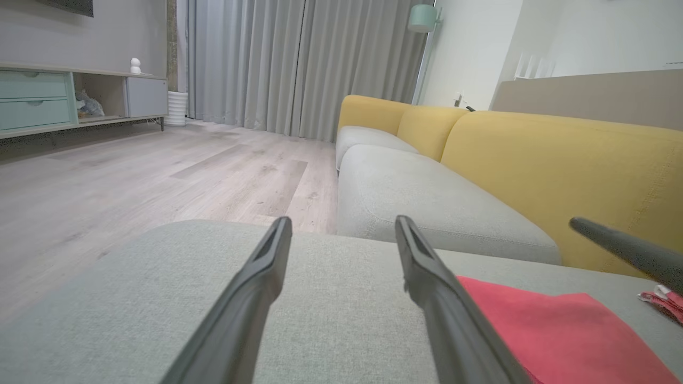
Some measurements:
Prompt: In this picture, how far from the camera is the point at [494, 53]?
Response: 172.7cm.

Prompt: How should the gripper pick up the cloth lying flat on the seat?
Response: Pinch a raised fold or edge gently.

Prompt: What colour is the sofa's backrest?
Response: The sofa's backrest is yellow.

Prompt: how far away is the red cloth at pixel [560, 335] from the camera in this shot
Response: 22.0cm.

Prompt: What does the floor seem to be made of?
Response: Light wood or wood-look planks.

